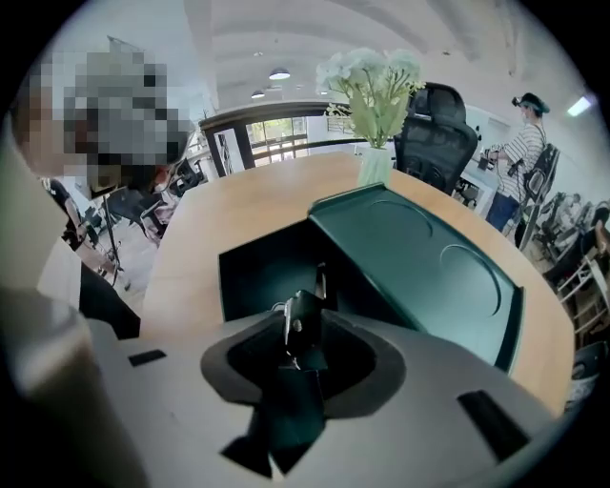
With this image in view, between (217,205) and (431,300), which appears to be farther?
(217,205)

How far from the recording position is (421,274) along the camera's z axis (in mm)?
99

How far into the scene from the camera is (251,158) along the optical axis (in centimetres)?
66.1

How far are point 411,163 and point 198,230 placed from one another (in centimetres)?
104.7

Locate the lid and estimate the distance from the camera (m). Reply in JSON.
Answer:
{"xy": [429, 257], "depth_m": 0.110}

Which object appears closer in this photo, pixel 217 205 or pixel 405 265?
pixel 405 265

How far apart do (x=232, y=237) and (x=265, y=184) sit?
0.243 m

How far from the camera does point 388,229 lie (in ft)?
0.465

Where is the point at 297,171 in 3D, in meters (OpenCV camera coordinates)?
(-0.023, -0.255, 0.488)

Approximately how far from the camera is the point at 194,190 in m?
0.479

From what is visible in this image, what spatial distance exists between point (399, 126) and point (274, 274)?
29.8cm

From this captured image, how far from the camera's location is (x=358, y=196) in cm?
18.6

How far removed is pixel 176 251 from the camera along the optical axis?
0.238m

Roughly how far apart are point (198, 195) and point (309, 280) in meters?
0.499

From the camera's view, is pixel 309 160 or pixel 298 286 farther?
pixel 309 160

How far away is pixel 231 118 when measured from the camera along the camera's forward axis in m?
0.490

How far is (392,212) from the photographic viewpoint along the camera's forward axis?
0.531ft

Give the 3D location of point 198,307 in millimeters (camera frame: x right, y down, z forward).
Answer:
(-142, 89, 158)
